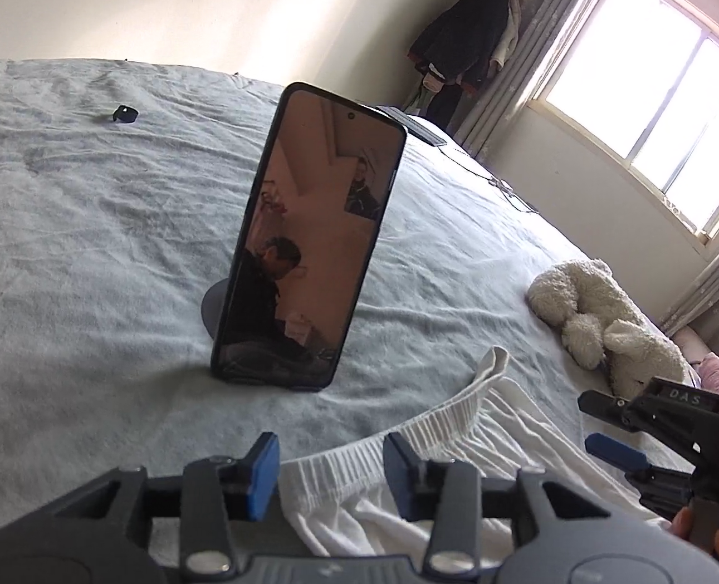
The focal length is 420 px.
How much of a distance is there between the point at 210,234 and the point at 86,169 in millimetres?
141

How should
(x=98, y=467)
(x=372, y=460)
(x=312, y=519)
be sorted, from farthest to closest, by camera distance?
(x=372, y=460) → (x=312, y=519) → (x=98, y=467)

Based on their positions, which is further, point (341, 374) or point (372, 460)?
point (341, 374)

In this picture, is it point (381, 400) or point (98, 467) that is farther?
point (381, 400)

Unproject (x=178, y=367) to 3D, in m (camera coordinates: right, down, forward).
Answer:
(-0.095, 0.038, 0.202)

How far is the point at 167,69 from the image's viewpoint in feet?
2.037

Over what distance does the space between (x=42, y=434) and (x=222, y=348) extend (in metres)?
0.104

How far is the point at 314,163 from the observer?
0.208 metres

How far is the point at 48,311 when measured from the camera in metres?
0.179

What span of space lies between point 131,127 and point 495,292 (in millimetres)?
483

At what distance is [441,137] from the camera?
1.493 meters

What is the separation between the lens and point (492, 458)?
0.259 meters

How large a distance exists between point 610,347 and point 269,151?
0.496 meters

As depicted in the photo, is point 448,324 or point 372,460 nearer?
point 372,460

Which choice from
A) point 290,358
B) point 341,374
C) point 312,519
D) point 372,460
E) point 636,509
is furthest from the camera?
point 636,509

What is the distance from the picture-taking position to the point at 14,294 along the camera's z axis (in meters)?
0.173

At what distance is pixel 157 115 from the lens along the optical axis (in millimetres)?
455

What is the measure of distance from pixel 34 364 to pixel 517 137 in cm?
260.9

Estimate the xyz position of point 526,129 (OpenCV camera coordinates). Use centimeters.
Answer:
(100.9, -100.3, 225.3)

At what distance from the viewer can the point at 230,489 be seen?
84mm

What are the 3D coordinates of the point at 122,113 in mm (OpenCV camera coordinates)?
(-269, -219, 400)

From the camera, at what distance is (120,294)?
218mm

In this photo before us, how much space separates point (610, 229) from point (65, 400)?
2.568 meters
